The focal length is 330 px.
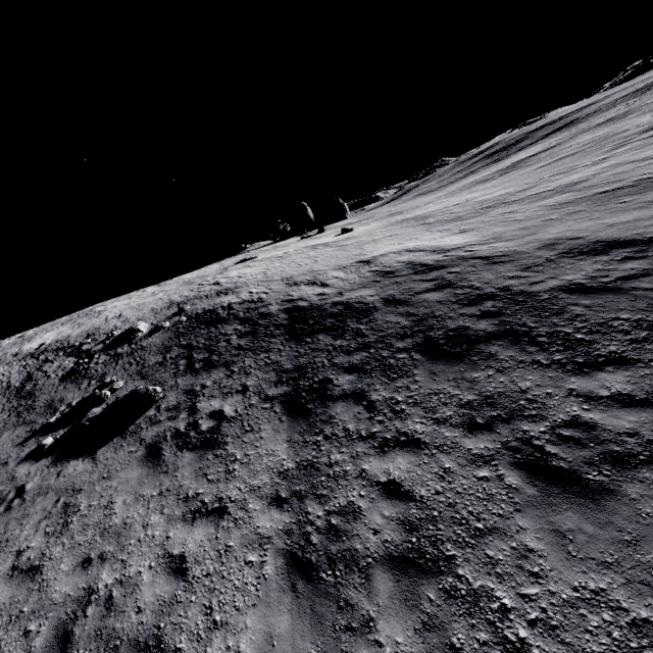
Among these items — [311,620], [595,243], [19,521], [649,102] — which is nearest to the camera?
[311,620]

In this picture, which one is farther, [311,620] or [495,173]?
[495,173]

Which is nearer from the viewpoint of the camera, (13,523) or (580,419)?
(580,419)

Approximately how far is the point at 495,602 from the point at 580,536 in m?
1.37

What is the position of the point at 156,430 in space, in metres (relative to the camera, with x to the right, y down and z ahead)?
(-5.21, 3.17, 10.01)

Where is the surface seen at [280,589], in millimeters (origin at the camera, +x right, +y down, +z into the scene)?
(-709, 4014, 4988)

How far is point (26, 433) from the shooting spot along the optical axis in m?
12.1

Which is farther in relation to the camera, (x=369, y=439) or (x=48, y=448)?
(x=48, y=448)

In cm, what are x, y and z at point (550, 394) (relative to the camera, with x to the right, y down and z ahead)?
(420, 127, 612)

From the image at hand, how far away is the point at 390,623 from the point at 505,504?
2246 mm

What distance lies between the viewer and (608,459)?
187 inches

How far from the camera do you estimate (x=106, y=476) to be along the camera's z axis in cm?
881

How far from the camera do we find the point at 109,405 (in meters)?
11.8

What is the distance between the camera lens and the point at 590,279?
8805 mm

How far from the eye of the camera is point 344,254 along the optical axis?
22109 mm

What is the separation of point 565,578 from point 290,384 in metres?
7.38

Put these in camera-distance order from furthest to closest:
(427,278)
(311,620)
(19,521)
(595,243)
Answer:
1. (427,278)
2. (595,243)
3. (19,521)
4. (311,620)

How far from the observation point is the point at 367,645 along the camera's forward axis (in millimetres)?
4020

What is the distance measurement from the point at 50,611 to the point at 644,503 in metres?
9.62

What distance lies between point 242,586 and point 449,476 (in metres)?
3.78

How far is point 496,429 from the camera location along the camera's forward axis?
19.6ft

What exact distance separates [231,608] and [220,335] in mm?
11395

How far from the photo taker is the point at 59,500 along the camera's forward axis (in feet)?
28.1
